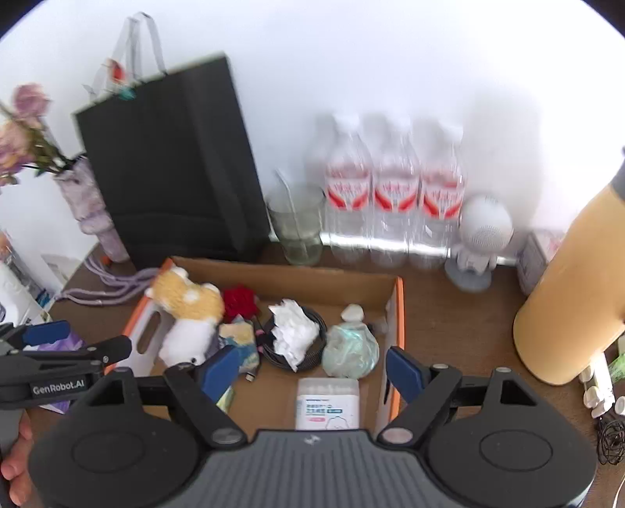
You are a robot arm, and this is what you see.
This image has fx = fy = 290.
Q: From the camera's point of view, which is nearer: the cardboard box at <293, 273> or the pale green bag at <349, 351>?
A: The pale green bag.
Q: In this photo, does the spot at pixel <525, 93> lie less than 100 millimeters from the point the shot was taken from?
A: No.
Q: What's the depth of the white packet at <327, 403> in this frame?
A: About 271 millimeters.
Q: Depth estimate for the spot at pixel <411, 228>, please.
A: About 388 millimeters.
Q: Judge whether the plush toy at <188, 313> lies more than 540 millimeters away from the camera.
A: No.
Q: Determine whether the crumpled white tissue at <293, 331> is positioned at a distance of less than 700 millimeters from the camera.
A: Yes.
